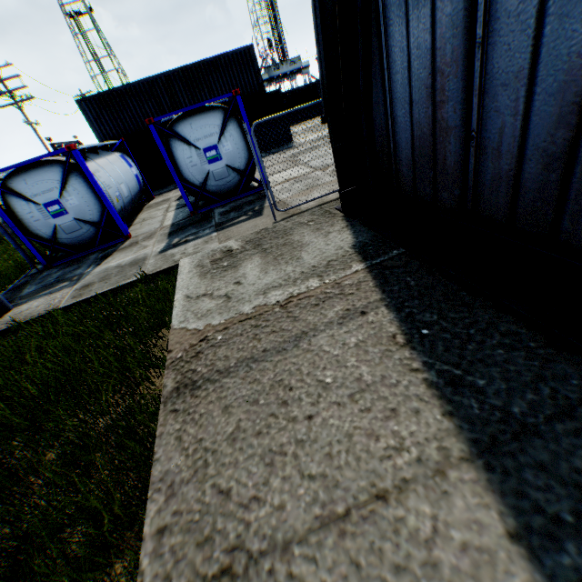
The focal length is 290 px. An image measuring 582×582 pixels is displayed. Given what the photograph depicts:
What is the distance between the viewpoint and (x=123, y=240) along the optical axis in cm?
1006

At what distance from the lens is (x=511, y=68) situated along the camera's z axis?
205 centimetres

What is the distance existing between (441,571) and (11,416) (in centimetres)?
447

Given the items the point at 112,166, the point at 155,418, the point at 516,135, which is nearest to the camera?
the point at 516,135

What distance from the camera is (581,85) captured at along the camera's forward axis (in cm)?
172

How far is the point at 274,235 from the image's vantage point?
5.23 meters

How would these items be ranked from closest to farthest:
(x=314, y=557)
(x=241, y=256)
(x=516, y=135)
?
(x=314, y=557) → (x=516, y=135) → (x=241, y=256)

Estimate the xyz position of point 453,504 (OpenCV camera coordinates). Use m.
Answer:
(0.84, 1.10, 1.50)

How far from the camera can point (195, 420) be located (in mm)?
2381

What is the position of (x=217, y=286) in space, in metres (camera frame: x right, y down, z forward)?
(-1.06, -0.06, 4.20)

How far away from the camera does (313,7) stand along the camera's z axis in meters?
3.49

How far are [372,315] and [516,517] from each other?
169 centimetres

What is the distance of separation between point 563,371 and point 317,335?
177 centimetres

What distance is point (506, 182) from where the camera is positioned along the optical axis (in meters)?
2.41

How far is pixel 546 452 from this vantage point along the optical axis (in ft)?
5.14

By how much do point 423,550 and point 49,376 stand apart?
14.5 ft

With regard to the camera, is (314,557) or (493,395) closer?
(314,557)

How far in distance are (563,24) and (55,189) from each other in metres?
11.5

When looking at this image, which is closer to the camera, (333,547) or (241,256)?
(333,547)

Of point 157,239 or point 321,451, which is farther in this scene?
point 157,239

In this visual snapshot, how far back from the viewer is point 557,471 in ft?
4.89

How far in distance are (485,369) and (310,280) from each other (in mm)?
2067

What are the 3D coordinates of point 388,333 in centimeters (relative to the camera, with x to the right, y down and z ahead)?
(86, 37, 257)
